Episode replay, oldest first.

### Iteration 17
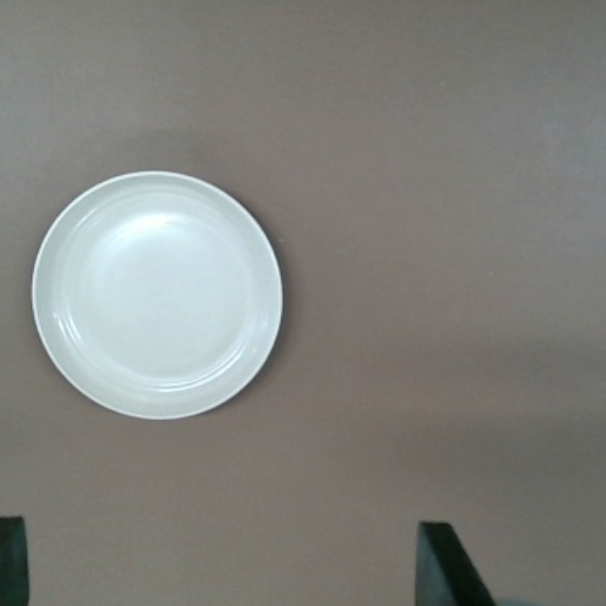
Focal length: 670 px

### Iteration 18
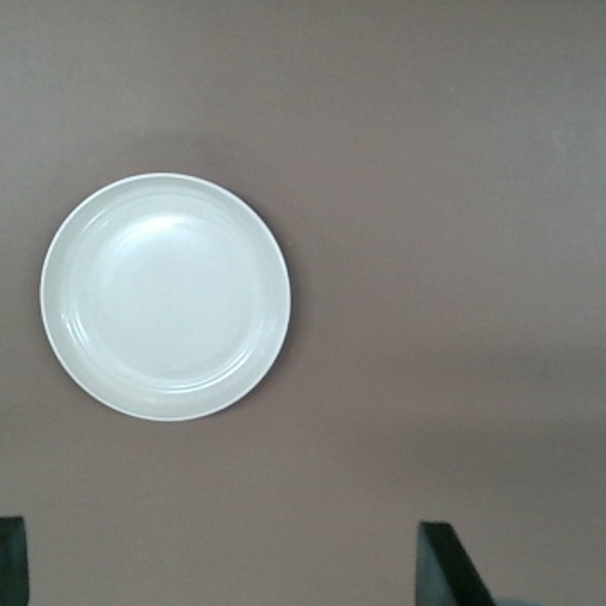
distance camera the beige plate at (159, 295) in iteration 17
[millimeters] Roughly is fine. 545
